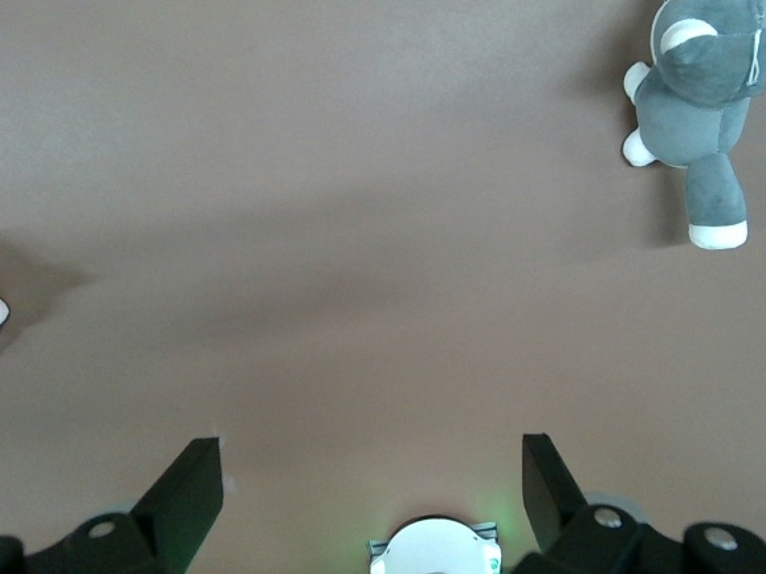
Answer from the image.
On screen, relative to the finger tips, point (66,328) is higher.
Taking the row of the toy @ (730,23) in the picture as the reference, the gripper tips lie below it.
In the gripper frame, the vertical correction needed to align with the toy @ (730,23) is 8.6 inches up.
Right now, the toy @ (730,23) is 17.4 inches from the gripper tips.
